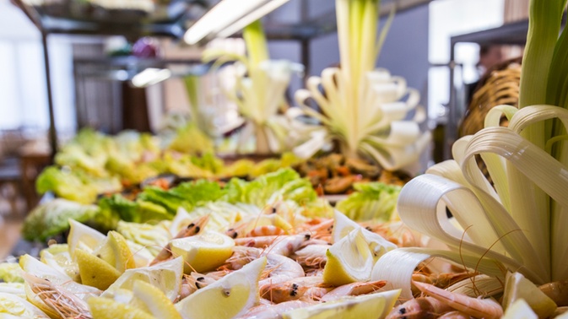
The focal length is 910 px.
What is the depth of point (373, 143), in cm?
103.8
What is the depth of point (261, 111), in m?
1.287
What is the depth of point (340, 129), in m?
1.076
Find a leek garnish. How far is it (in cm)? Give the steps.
Location: (258, 92)
Opposite edges: (245, 28), (272, 151)
Apparent span = sqrt((272 - 245)^2 + (151 - 28)^2) = 126 px
Real span: about 17.8 cm
Depth = focal length * real span / apparent span = 910 * 17.8 / 126 = 128.6 cm
